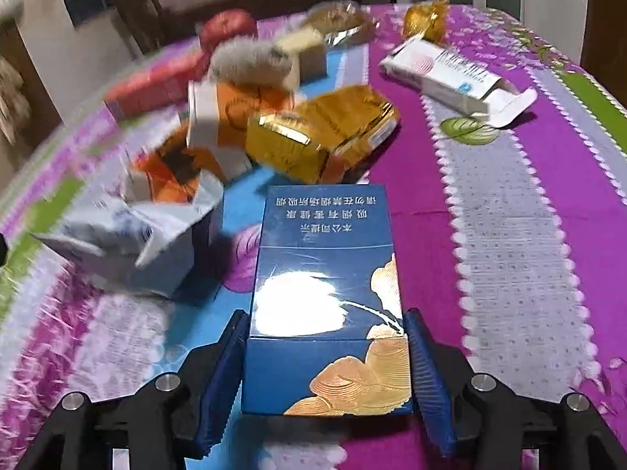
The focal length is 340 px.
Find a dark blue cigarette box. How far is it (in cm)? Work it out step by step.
Location: (327, 290)
Opposite edges: (253, 300), (400, 300)
Apparent span = 400 - 253 = 147 px
True span ~ 5.5 cm
Distance from the camera = focal length * true span / apparent span = 340 * 5.5 / 147 = 12.7 cm
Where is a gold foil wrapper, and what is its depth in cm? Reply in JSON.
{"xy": [327, 134], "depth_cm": 19.2}
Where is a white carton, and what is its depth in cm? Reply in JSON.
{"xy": [454, 78], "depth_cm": 25.4}
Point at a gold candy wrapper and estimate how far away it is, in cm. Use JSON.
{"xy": [426, 19], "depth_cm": 35.2}
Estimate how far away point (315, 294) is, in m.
0.128
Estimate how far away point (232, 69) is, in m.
0.214
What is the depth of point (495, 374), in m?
0.120
